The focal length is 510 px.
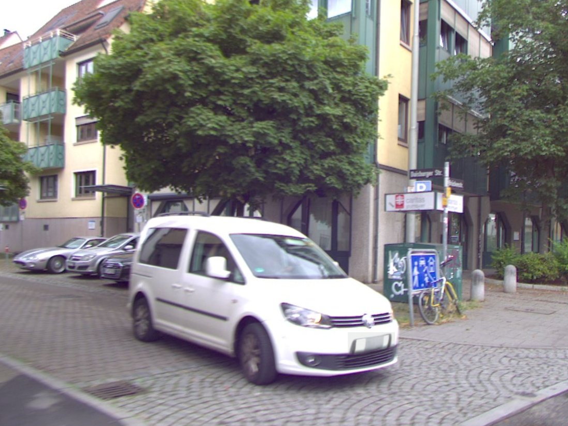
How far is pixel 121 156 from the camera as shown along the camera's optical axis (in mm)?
14902

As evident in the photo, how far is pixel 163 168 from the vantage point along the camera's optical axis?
13454 millimetres

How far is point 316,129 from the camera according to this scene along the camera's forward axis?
11.6m

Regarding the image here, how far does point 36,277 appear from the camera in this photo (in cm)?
1678

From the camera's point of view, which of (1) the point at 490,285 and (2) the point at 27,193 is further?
(2) the point at 27,193

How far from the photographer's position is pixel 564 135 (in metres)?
13.9

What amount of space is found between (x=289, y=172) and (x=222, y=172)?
4.88ft

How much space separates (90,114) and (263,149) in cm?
441

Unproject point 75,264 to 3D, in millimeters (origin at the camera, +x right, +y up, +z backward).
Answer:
(-6538, -1550, -16347)

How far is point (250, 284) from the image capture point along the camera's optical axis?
18.0 feet

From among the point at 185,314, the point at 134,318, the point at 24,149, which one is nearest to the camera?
the point at 185,314

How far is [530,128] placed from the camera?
567 inches

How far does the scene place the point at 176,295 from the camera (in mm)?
6552

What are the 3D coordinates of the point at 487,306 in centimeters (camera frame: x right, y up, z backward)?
(449, -197, -1113)

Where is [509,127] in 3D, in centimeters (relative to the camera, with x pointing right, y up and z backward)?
(736, 268, -1668)

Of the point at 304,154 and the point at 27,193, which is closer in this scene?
the point at 304,154

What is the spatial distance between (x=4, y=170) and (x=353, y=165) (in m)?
18.4

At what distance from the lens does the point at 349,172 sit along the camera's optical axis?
12.3m

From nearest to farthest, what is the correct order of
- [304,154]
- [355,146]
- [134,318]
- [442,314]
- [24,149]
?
[134,318], [442,314], [304,154], [355,146], [24,149]

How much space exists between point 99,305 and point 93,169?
54.4ft

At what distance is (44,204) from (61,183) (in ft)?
6.57

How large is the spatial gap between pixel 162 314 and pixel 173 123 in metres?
6.88

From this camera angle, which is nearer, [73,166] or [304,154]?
[304,154]
